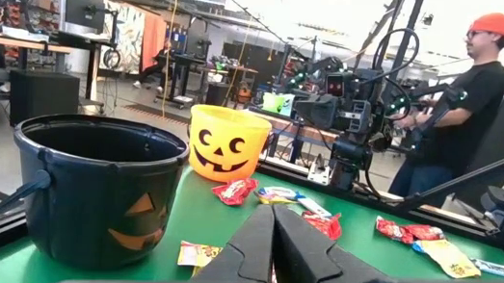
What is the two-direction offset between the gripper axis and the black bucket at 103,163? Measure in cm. 13.3 left, 3.4 down
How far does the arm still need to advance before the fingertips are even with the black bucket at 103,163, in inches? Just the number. 6.1
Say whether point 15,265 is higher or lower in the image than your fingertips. lower
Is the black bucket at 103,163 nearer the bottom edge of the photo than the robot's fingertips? no
